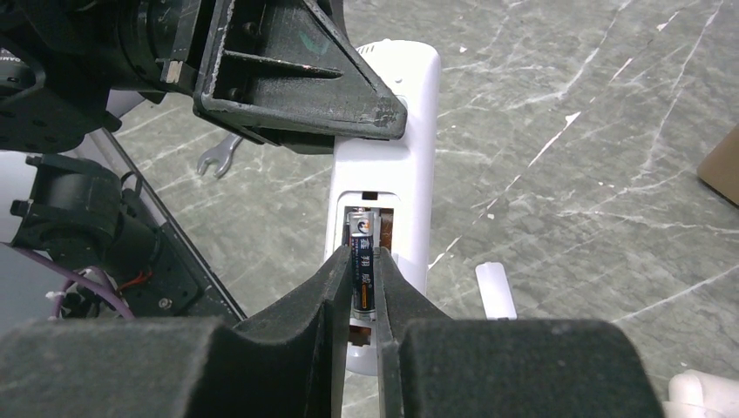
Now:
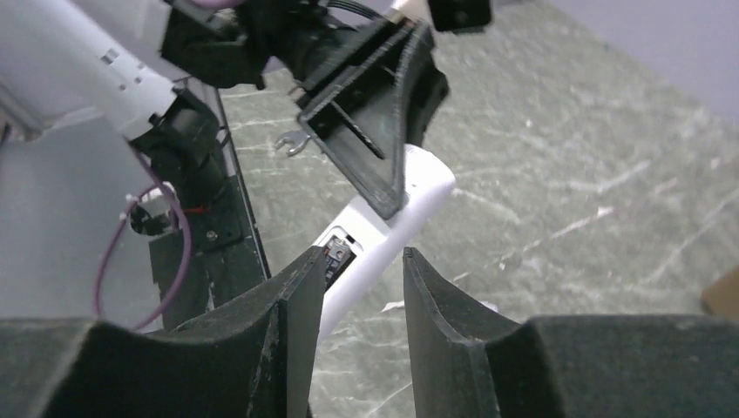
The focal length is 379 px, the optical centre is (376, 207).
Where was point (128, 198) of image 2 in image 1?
[50, 295]
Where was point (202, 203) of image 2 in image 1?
[140, 270]
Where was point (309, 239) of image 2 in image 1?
[279, 263]
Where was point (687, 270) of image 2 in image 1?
[673, 152]
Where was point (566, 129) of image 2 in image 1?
[502, 42]
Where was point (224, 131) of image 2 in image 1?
[133, 177]
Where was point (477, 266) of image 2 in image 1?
[465, 226]
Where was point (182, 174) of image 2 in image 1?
[97, 253]
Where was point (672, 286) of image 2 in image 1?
[665, 174]
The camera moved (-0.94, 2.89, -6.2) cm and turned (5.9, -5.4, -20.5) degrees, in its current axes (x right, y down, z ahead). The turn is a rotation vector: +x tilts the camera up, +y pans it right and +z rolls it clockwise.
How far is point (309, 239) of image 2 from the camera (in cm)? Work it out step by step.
In image 1: (279, 263)
Lens distortion: small
With the camera's turn undone = (279, 263) rotated by (-5.9, 5.4, 20.5) degrees = (294, 270)
Disparity in y = 270 - 239 = 31 px
Pixels from centre = 270 - 207 = 63 px
Depth = (focal length * move down - pixels from centre * move ahead) / disparity = (379 * 2.89 - 63 * (-6.2)) / 31 = (1095.31 - (-390.6)) / 31 = 1485.91 / 31 = 47.9 cm
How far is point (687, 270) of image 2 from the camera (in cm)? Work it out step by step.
In image 1: (673, 152)
Lens distortion: small
With the camera's turn undone = (673, 152) rotated by (-5.9, 5.4, 20.5) degrees = (730, 311)
Disparity in x = 730 - 687 = 43 px
Pixels from centre = 730 - 376 = 354 px
Depth = (focal length * move right - pixels from centre * move ahead) / disparity = (379 * (-0.94) - 354 * (-6.2)) / 43 = (-356.26 - (-2194.8)) / 43 = 1838.54 / 43 = 42.8 cm
